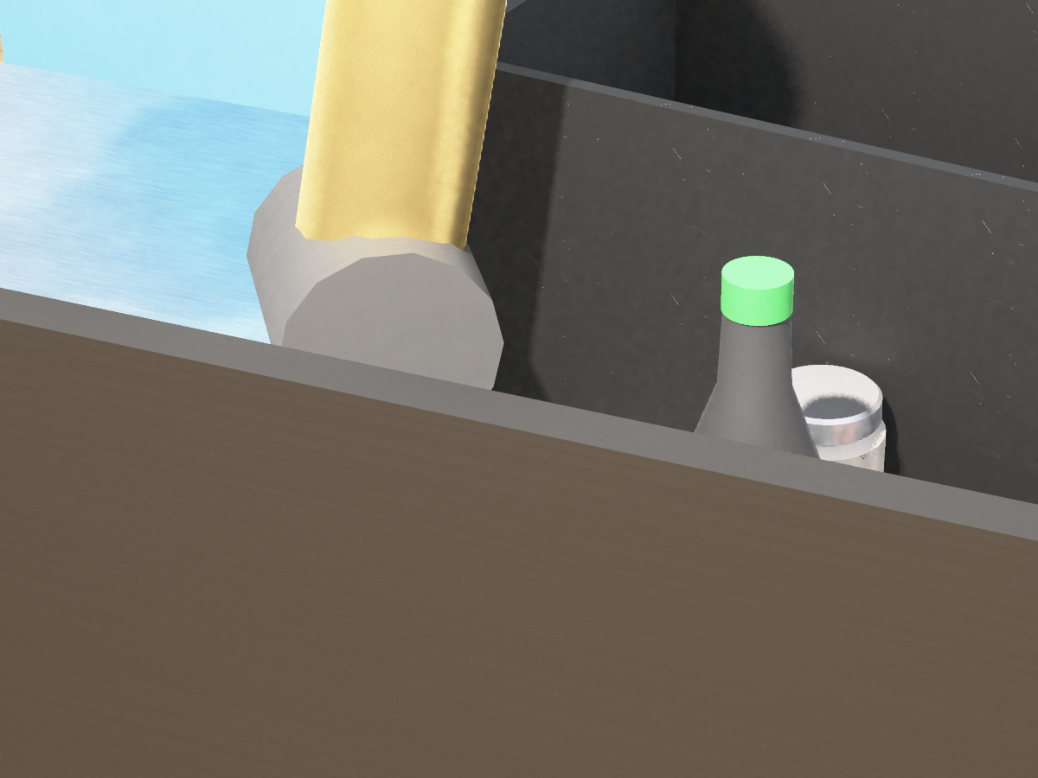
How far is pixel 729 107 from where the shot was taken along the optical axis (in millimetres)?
1606

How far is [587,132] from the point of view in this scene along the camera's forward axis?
1.350 meters

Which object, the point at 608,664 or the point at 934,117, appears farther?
the point at 934,117

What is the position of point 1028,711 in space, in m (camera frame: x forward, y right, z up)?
(0.867, 0.160, -0.101)

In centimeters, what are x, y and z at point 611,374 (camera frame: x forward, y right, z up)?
(141.0, 4.7, 0.7)

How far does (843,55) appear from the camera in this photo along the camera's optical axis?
155.0cm

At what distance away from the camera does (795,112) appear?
158.4 centimetres

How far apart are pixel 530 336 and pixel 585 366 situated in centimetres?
3.3

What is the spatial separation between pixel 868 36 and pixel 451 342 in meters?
0.392

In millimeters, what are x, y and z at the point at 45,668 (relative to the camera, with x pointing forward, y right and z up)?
(1043, -178, -105)

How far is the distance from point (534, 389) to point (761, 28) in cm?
27.4

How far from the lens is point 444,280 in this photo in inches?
49.21

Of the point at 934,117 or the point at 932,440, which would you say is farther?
the point at 934,117

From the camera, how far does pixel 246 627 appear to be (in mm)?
990

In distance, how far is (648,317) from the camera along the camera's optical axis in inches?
54.39

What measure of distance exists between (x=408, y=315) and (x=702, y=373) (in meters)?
0.190

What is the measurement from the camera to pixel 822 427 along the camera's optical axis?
4.216ft

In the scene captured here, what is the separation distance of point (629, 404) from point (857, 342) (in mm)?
143

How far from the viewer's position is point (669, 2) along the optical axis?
1586mm

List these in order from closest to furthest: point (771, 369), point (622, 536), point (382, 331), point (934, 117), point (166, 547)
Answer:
1. point (622, 536)
2. point (166, 547)
3. point (771, 369)
4. point (382, 331)
5. point (934, 117)

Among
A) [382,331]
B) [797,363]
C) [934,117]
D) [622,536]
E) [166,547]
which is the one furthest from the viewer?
[934,117]

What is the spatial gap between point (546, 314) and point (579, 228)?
0.189ft

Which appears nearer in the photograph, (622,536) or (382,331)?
(622,536)
